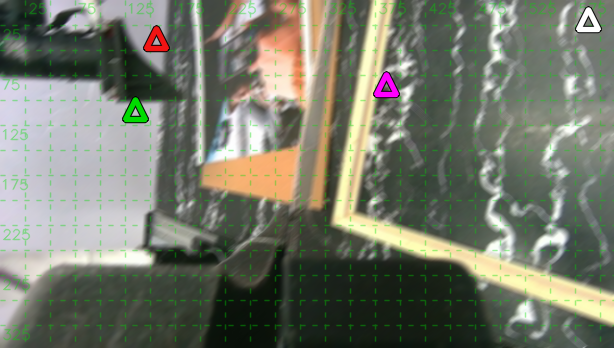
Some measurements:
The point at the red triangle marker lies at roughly 74 cm from the camera.
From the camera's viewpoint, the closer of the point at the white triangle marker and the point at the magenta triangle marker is the point at the white triangle marker.
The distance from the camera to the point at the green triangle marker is 72 cm.
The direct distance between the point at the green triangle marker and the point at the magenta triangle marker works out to 60 cm.
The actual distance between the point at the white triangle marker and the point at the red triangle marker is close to 79 cm.
